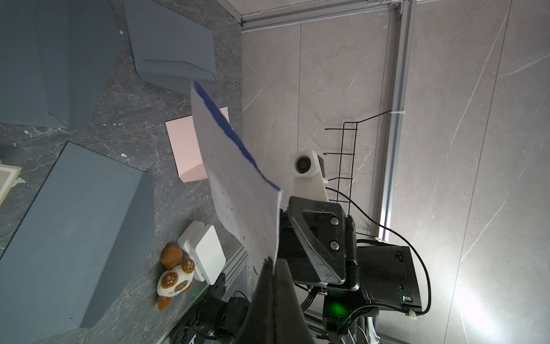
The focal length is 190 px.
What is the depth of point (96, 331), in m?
0.294
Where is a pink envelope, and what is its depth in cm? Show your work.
Position in the image: (180, 127)
Edges: (178, 118), (194, 180)
Apparent size = sqrt((194 - 178)^2 + (180 - 118)^2) = 64 px
Actual size ≈ 13.6 cm
Distance = focal length * actual size / apparent size = 190 * 13.6 / 64 = 40.4 cm
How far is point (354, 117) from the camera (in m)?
0.611
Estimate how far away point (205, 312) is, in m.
0.482
